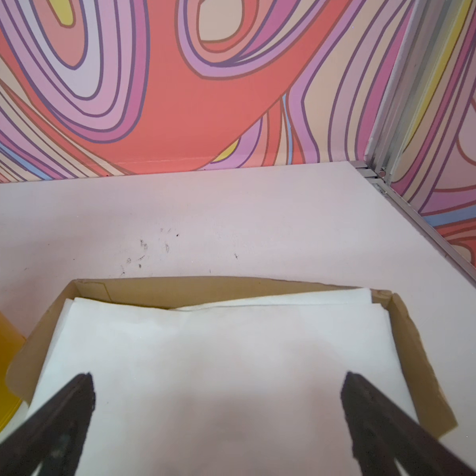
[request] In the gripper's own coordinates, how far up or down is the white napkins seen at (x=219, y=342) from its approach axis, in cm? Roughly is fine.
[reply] down 4 cm
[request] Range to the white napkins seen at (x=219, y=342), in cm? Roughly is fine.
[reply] 16 cm
